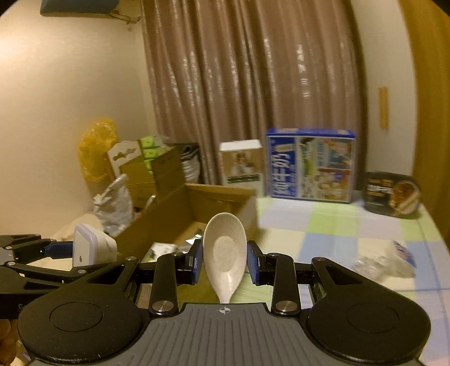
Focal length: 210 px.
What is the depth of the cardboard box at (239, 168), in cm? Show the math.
Physical span ≈ 14.1 cm
Edges: (220, 170), (264, 167)
Apparent span = √((264 − 220)² + (170 − 167)²) = 44 px
Depth = focal length × physical span ÷ apparent span = 210 × 14.1 ÷ 44 = 67.3 cm
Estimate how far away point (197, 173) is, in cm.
170.4
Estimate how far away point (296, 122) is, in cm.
144.7
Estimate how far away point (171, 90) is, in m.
1.71
